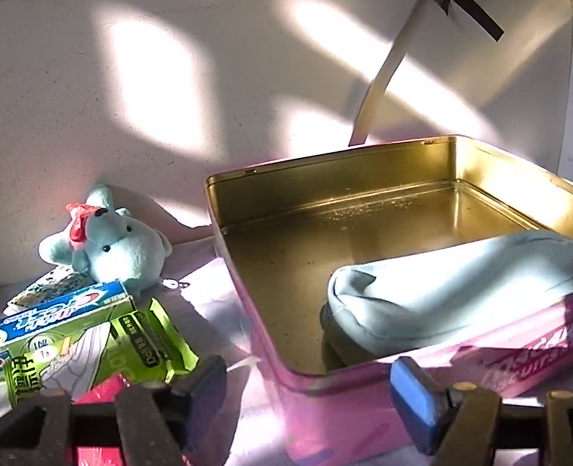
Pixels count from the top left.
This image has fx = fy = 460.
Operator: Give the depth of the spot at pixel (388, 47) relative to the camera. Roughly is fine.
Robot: 45 cm.
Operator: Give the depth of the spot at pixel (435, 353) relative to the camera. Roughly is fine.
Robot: 19 cm.
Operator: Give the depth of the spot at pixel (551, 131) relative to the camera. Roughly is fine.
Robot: 57 cm.
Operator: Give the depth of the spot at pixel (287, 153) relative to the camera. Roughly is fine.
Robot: 47 cm.
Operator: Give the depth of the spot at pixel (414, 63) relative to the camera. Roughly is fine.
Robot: 47 cm.
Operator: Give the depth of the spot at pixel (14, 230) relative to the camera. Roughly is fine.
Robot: 41 cm.
